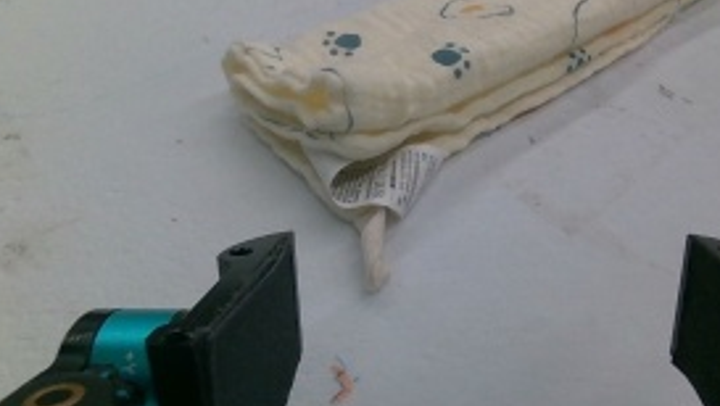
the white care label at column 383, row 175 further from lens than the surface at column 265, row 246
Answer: Yep
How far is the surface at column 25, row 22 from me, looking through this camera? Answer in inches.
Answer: 10.7 in
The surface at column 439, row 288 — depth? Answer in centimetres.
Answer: 17.2 cm
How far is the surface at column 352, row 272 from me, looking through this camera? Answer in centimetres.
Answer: 17.7 cm
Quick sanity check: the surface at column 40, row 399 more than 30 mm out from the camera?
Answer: Yep
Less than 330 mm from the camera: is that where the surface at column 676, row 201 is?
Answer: Yep
